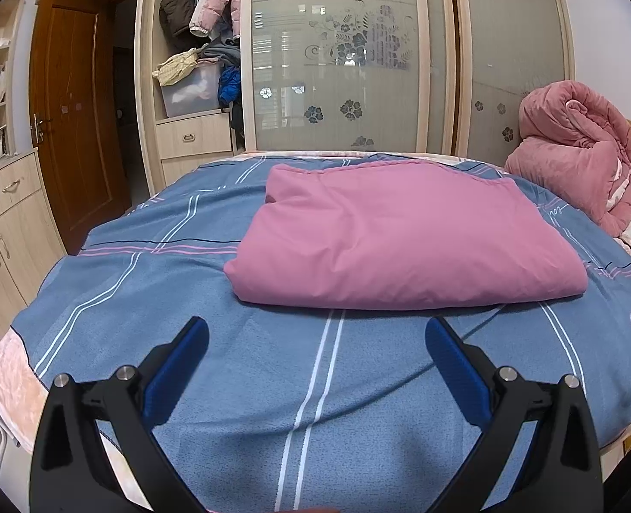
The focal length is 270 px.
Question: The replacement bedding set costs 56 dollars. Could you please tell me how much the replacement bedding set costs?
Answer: The replacement bedding set costs 56 dollars.

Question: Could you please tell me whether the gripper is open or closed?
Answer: It is open.

Question: Compute the norm of the vector from the surface at (194, 101) to the bed seen at (100, 313).
Answer: 117.7 centimeters.

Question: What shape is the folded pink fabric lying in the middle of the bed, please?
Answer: Roughly rectangular.

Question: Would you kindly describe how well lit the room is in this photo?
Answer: The room is brightly and fairly evenly lit.

